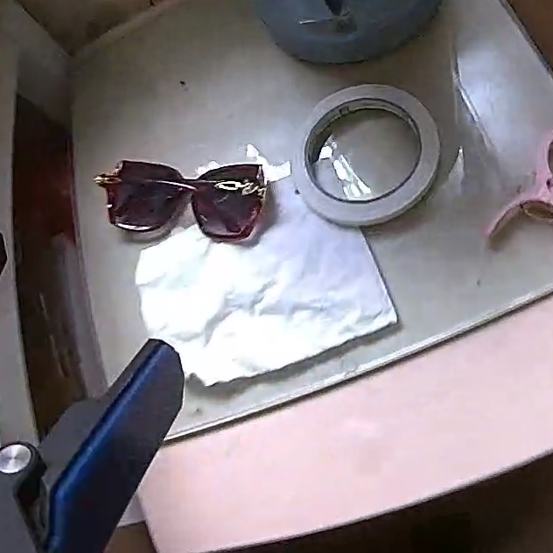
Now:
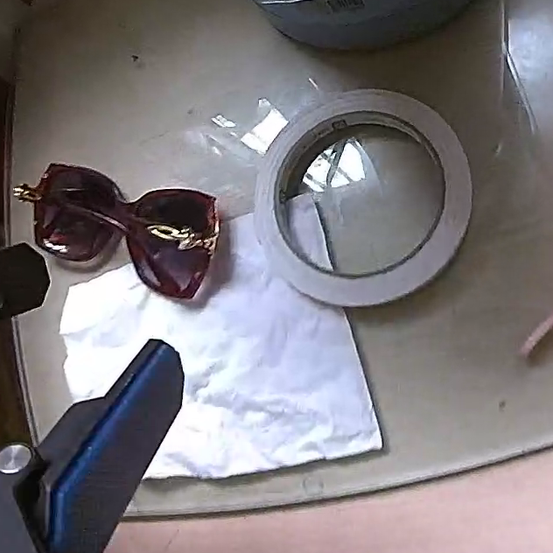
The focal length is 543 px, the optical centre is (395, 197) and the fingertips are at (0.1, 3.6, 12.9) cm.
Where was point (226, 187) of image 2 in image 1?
[267, 159]
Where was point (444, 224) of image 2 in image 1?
[422, 163]
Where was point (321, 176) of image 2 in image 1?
[335, 144]
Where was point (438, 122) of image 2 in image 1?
[412, 100]
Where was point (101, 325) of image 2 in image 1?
[171, 273]
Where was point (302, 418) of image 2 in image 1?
[338, 309]
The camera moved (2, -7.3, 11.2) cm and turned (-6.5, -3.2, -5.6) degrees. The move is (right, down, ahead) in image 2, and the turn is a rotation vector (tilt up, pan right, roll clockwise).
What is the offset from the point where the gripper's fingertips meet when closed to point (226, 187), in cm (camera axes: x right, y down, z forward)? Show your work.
Match in image 1: (267, 159)
Lens distortion: small
With the camera's turn undone = (267, 159) rotated by (6.5, 3.2, 5.6) degrees = (304, 86)
Shift in y = 86 - 187 = -101 px
Pixels from centre = 86 - 197 = -111 px
Depth = (focal length × move down - pixels from centre × move ahead) / shift = (543 × (-7.3) - (-111) × 11.2) / (-101) = (-3963.9 - (-1243.2)) / (-101) = -2720.7 / (-101) = 26.9 cm
Right of the camera ≈ -8.7 cm
Down from the camera ≈ -0.5 cm
From the fingertips = (right, down, depth) - fingertips = (-8.7, -0.5, 26.9) - (0.1, 3.6, 12.9) = (-8.8, -4.1, 14.0) cm
Would the fingertips close on that exact spot? no
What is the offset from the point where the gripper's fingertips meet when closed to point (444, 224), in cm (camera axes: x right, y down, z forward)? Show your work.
Match in image 1: (422, 163)
Lens distortion: small
With the camera's turn undone = (422, 163) rotated by (6.5, 3.2, 5.6) degrees = (459, 105)
Shift in y = 105 - 224 = -119 px
Pixels from centre = 105 - 197 = -92 px
Depth = (focal length × move down - pixels from centre × move ahead) / shift = (543 × (-7.3) - (-92) × 11.2) / (-119) = (-3963.9 - (-1030.4)) / (-119) = -2933.5 / (-119) = 24.7 cm
Right of the camera = (x - centre x) × depth / focal length = (444 - 395) × 24.7 / 543 = 2.2 cm
Down from the camera = (y - centre y) × depth / focal length = (224 - 197) × 24.7 / 543 = 1.2 cm
From the fingertips = (right, down, depth) - fingertips = (2.2, 1.2, 24.7) - (0.1, 3.6, 12.9) = (2.1, -2.4, 11.8) cm
Would the fingertips close on that exact spot? no
